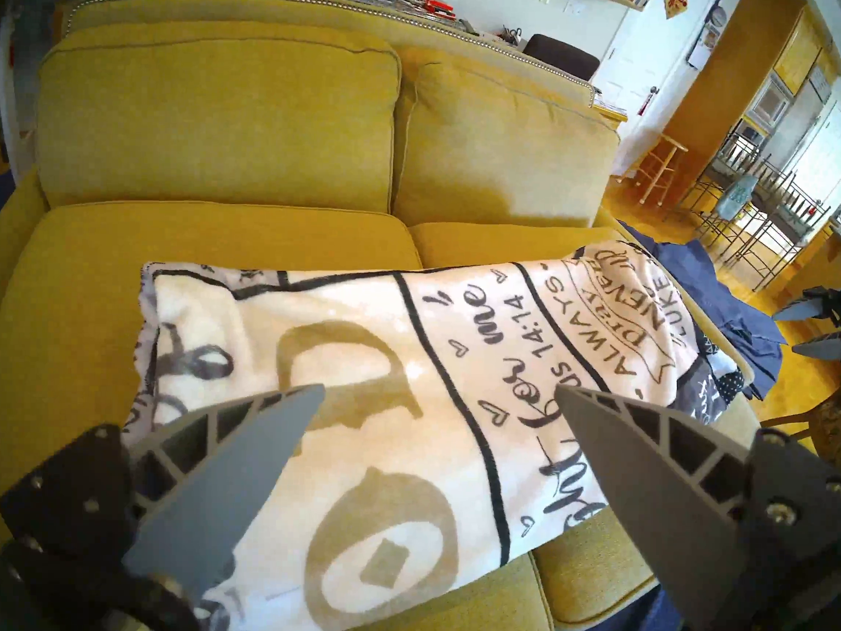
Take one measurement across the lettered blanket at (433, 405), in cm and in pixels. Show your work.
Actual span ≈ 32.1 cm
Edge pixels: (427, 270), (442, 593)
Span in the image = √((442 - 427)² + (593 - 270)²) = 323 px
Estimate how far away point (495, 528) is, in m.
0.284
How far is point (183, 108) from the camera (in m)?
0.477
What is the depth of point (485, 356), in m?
0.398
